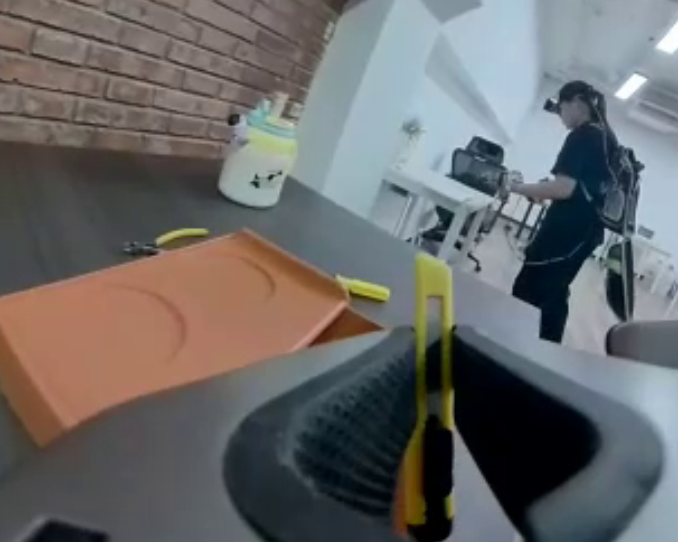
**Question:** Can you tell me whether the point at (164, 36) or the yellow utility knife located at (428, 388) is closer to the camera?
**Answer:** The yellow utility knife located at (428, 388)

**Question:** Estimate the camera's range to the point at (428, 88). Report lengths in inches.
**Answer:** 71.8in

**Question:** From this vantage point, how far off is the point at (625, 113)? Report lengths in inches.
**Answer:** 147.2in

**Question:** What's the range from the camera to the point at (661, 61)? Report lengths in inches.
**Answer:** 95.0in

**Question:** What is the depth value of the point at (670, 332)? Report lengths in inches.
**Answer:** 4.7in

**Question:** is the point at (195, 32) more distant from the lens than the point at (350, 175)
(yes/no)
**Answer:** No

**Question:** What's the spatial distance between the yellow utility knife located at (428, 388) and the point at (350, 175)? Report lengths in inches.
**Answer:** 46.9in

